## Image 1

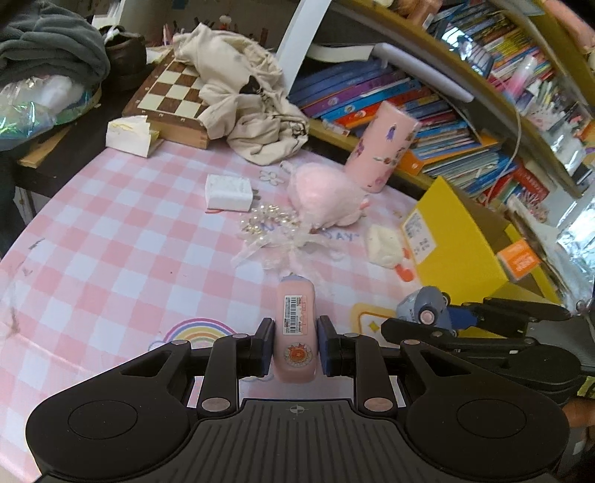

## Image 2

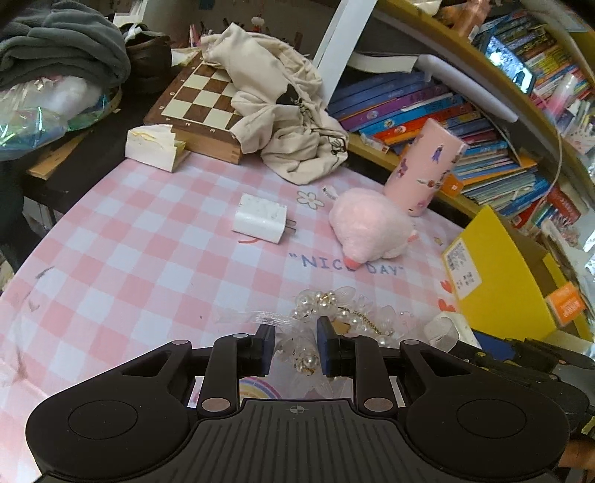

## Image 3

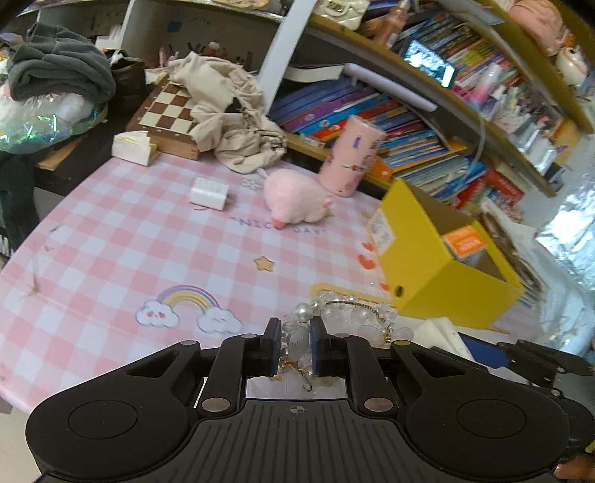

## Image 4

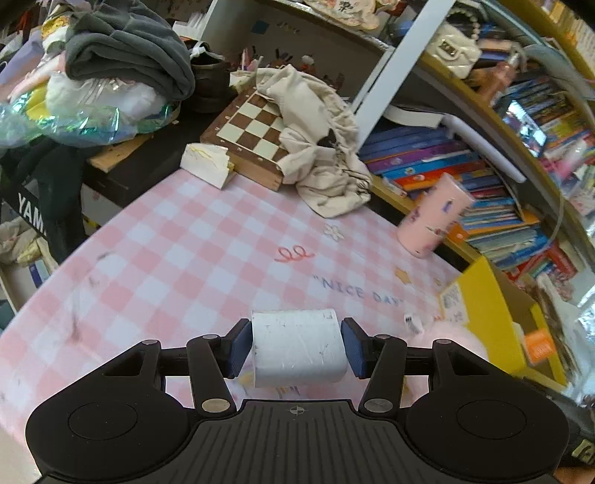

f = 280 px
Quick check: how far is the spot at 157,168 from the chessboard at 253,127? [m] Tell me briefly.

0.169 m or so.

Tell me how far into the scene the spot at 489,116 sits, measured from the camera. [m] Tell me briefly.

Approximately 0.402 m.

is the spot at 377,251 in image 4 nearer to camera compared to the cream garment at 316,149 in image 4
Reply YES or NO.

NO

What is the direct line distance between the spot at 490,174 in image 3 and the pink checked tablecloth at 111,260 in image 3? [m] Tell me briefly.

Approximately 0.955 m.

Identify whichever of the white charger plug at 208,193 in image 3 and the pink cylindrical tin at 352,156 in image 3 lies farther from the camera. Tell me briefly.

The pink cylindrical tin is more distant.

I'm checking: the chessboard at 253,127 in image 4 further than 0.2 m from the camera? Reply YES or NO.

YES

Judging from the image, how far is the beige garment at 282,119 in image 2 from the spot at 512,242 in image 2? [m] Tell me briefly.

roughly 0.343 m

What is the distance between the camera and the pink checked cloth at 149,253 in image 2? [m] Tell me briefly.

Roughly 0.226 m from the viewpoint.

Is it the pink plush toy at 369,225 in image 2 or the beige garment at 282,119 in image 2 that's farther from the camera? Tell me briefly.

The beige garment, it's more distant.

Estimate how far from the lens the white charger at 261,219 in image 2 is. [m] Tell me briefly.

That's 0.272 m.

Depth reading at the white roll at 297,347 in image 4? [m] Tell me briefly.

0.136 m or so.

